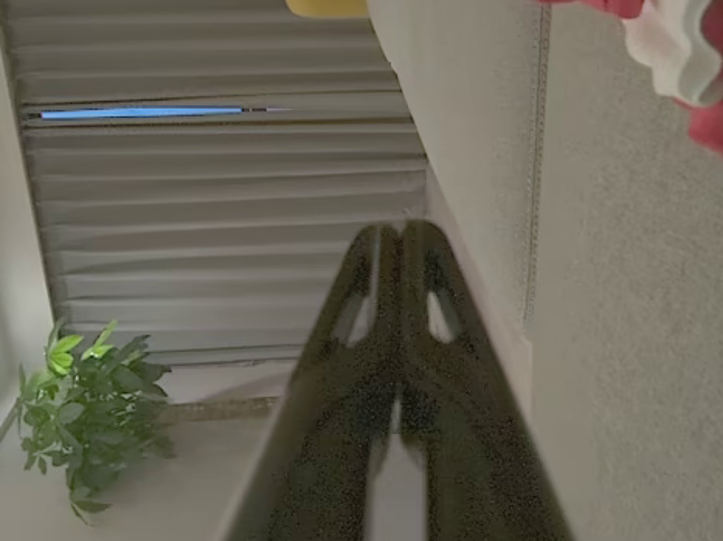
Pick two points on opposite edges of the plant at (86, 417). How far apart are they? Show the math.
Physical size ≈ 74.1 cm
Edges: (25, 467), (153, 363)
Size in pixels = √((153 − 25)² + (467 − 363)²) = 165 px
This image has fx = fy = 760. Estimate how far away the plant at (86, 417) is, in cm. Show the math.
Distance = focal length × physical size / size in pixels = 760 × 74.1 / 165 = 341.3 cm
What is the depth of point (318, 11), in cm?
285.9
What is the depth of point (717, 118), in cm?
16.1
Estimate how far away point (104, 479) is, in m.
3.307
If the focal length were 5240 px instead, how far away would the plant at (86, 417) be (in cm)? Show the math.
Distance = focal length × physical size / size in pixels = 5240 × 74.1 / 165 = 2353.2 cm
